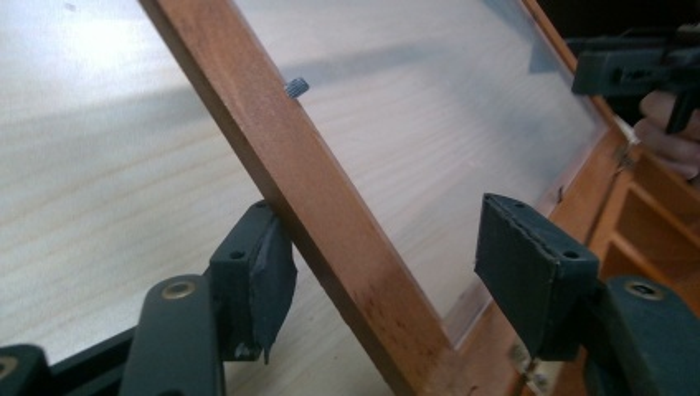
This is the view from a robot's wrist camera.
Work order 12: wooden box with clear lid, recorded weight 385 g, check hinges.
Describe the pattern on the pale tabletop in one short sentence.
It has faint, light wood-grain streaks.
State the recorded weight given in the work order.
385 g
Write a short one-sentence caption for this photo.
Dark gripper jaws sit on either side of the wooden frame of a clear-paneled lid.
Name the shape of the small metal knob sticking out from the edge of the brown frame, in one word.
Cylindrical
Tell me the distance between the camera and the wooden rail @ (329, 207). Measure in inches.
About 3.5in.
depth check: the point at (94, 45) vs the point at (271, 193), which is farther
The point at (94, 45).
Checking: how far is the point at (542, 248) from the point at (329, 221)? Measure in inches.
About 1.8in.
